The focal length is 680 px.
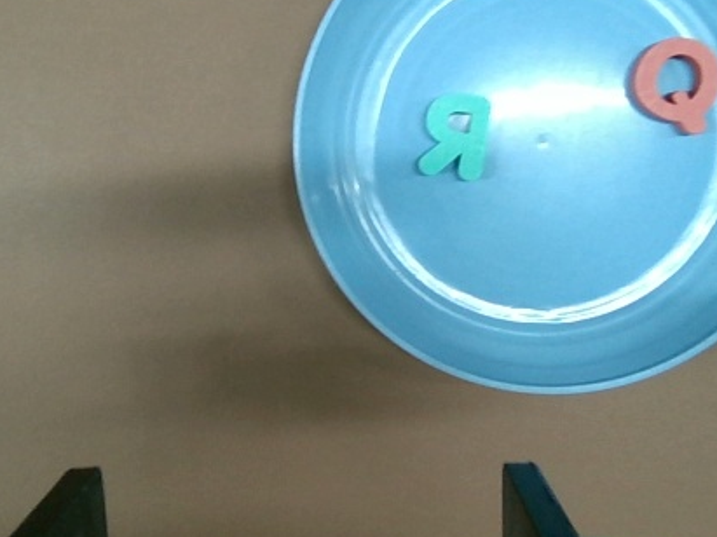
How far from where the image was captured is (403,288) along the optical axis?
0.918 feet

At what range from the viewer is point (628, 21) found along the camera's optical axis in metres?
0.258

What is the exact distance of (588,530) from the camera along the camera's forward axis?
30.4 centimetres

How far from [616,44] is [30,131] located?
0.830 ft

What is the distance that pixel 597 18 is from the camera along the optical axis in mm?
259

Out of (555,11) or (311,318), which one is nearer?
(555,11)

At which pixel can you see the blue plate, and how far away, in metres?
(573, 260), 0.277 metres

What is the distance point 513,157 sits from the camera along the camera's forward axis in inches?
10.74

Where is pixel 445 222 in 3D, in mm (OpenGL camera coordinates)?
(36, 19, -280)

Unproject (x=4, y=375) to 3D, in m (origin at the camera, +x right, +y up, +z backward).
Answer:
(-0.168, -0.051, -0.320)

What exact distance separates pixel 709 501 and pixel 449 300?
142 millimetres

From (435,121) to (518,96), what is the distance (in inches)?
1.40

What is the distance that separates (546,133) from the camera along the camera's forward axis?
27.0 centimetres

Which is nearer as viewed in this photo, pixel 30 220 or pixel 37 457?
pixel 30 220

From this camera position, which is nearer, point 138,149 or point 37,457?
point 138,149

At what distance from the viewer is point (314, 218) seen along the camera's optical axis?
267 millimetres

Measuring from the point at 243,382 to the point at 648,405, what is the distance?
0.176 metres

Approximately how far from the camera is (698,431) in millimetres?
290
